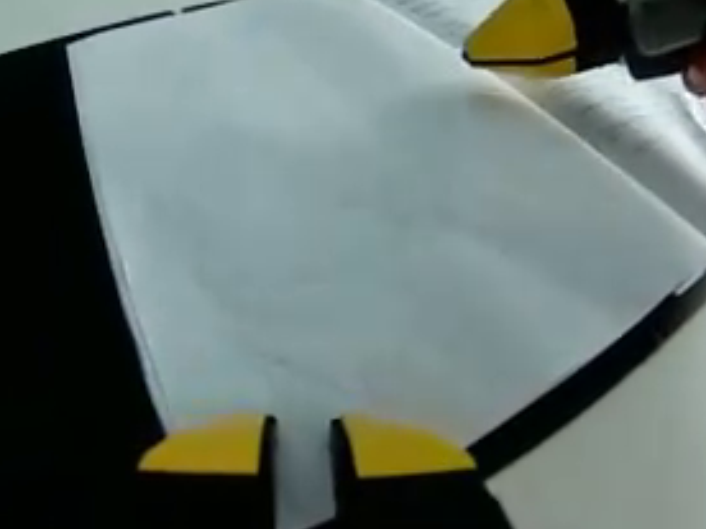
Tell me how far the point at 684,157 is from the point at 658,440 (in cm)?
13.6

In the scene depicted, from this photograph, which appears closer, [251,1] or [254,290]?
[254,290]

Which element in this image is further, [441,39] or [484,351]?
[441,39]

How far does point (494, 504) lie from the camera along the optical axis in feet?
0.26

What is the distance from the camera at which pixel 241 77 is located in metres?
0.24

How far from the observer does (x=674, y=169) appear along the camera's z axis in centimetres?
19.9

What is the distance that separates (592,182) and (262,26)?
201 millimetres

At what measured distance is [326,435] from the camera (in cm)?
12.8

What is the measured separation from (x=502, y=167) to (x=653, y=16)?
3.30 inches

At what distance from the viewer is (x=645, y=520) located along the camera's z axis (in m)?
0.12

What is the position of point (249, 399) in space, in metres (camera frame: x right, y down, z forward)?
(-0.026, 0.035, 0.134)

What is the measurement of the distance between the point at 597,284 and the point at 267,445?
0.11 metres

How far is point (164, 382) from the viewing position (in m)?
0.14

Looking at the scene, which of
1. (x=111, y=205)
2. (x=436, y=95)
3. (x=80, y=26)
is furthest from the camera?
(x=80, y=26)

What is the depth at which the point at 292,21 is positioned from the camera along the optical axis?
0.29m

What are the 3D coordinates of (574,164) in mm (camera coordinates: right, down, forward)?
(88, -36, 198)

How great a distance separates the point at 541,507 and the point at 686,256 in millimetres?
104

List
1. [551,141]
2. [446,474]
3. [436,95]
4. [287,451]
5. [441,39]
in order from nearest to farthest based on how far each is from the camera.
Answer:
[446,474]
[287,451]
[551,141]
[436,95]
[441,39]

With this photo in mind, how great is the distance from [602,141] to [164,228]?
0.588 feet

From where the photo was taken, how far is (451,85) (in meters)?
0.23

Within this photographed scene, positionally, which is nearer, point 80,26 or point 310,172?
point 310,172

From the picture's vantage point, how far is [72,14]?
313 millimetres

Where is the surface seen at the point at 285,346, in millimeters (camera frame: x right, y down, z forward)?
(-18, 23, 145)
